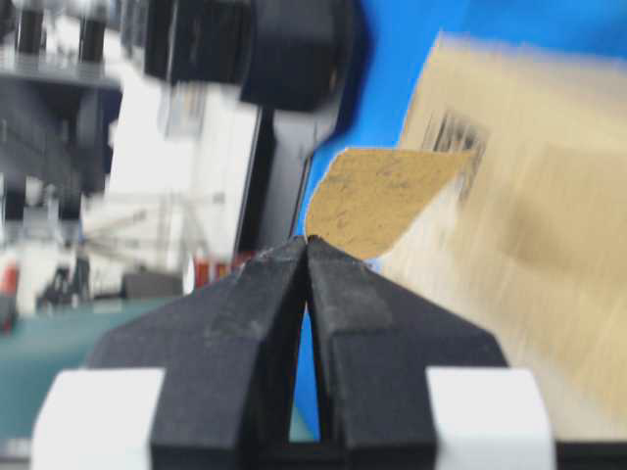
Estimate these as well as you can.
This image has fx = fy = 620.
Query: Distance from camera to pixel [549, 71]: does it exceed 49 centimetres? Format: JSON
Result: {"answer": false}
Query: Determine whether pixel [200, 245] or pixel [526, 185] is closer to the camera. Format: JSON
Result: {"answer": "pixel [526, 185]"}
Query: Estimate depth: pixel [486, 160]. (in centimetres) Format: JSON
Result: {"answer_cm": 22.0}
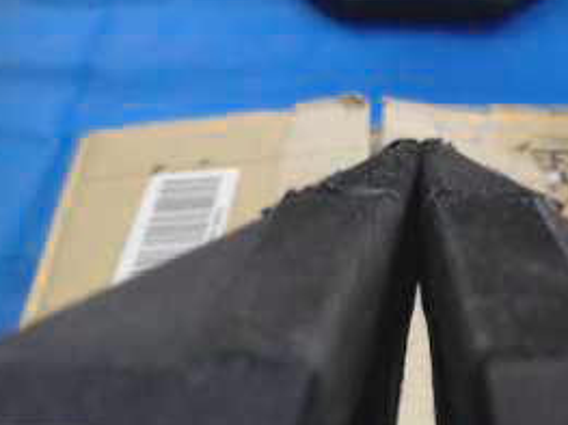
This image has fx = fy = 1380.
Query: Distance from camera to pixel [532, 387]: does it exceed 3 centimetres? Format: JSON
Result: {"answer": true}
Query: Determine whether pixel [85, 270] or pixel [22, 303] is closer to the camera. Format: JSON
Result: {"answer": "pixel [85, 270]"}
Query: Estimate depth: pixel [508, 20]. (in centimetres) Format: JSON
Result: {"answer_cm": 74.8}
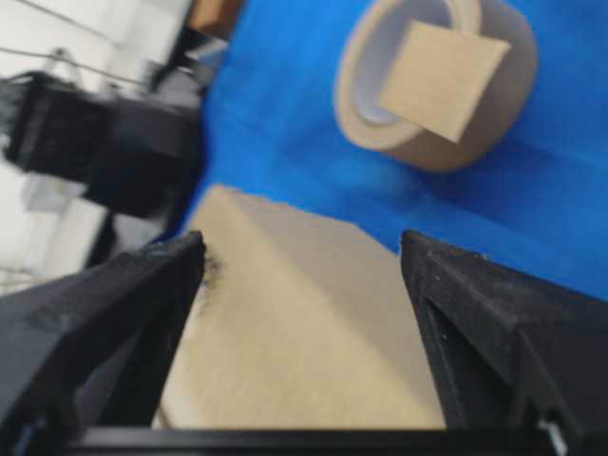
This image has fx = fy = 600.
Query: Distance from camera to pixel [244, 270]: does it exceed 16 centimetres? Format: JSON
Result: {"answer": true}
Query: Determine whether pixel [193, 123] or pixel [296, 254] is closer to the camera. Format: JSON
Result: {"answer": "pixel [296, 254]"}
Query: Estimate depth: pixel [443, 124]. (in centimetres) Format: JSON
Result: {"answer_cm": 28.9}
